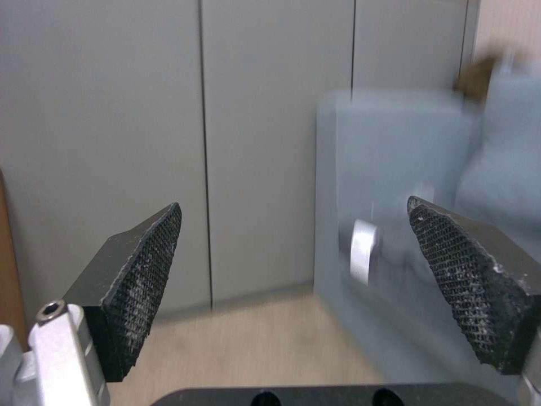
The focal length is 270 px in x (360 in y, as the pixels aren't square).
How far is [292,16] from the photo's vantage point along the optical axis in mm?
764

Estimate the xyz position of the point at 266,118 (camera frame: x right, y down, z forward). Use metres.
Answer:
(-0.015, -0.188, 0.817)

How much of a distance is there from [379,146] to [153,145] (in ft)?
2.132

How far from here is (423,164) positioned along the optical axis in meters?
0.877

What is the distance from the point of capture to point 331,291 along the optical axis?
0.847m

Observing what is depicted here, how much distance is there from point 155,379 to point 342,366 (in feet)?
1.488

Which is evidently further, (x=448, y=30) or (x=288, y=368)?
(x=448, y=30)

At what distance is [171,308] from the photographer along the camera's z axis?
884 millimetres

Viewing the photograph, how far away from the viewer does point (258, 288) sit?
37.23 inches

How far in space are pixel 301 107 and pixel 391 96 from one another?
33.7 cm

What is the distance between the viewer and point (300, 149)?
867mm

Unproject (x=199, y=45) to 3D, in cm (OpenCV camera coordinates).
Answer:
(-19.4, -31.4, 73.1)

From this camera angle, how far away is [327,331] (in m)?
0.767

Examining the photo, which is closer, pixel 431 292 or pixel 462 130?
pixel 431 292

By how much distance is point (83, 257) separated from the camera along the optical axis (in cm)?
77.9

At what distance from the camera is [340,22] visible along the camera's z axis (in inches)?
32.09

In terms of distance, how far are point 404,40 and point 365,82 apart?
6.57 inches

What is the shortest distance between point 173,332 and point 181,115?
19.00 inches

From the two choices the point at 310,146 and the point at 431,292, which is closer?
the point at 431,292

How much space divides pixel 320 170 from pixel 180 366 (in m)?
0.577

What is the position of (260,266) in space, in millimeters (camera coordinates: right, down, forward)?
(-38, 160, 928)
